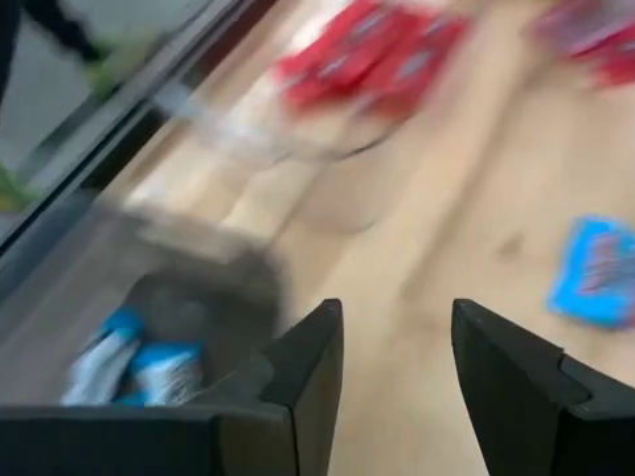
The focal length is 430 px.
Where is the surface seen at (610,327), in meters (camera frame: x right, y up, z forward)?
(0.174, -0.053, 0.236)

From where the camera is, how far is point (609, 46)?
12.42 inches

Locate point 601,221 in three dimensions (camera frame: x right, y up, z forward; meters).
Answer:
(0.185, 0.011, 0.261)

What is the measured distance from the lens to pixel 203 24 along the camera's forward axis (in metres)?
0.367

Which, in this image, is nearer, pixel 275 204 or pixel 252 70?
pixel 275 204

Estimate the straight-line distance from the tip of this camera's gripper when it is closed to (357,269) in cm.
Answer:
17.1

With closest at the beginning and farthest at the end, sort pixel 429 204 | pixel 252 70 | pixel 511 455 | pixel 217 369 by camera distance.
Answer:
pixel 511 455
pixel 217 369
pixel 429 204
pixel 252 70

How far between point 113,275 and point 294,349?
0.863ft

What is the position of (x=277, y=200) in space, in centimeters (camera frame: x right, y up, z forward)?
(-2.8, 2.7, 30.9)

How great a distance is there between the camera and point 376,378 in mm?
249

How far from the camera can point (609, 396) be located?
5.6 centimetres

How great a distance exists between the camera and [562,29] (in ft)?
1.085

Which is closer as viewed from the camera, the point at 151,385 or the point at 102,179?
the point at 151,385

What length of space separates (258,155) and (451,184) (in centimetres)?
14.3

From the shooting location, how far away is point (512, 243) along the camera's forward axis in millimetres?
268

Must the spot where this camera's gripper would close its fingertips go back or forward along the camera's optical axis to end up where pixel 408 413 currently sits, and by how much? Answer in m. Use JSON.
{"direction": "forward", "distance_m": 0.131}

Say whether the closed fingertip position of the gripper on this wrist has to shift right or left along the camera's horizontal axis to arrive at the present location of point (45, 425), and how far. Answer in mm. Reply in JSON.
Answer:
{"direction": "left", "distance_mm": 43}

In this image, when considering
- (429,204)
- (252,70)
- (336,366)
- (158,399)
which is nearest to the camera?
(336,366)

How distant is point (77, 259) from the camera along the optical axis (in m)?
0.312

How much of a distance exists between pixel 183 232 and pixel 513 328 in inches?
10.35

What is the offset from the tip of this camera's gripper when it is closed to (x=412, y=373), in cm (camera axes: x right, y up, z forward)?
(3.5, -6.0, 13.9)

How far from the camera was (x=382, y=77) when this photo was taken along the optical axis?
322 mm

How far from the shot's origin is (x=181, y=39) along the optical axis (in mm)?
364

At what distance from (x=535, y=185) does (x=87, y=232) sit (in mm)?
316

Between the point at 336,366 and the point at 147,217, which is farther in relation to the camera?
the point at 147,217

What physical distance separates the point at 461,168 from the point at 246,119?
0.553ft

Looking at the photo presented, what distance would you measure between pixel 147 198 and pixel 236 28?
0.547ft
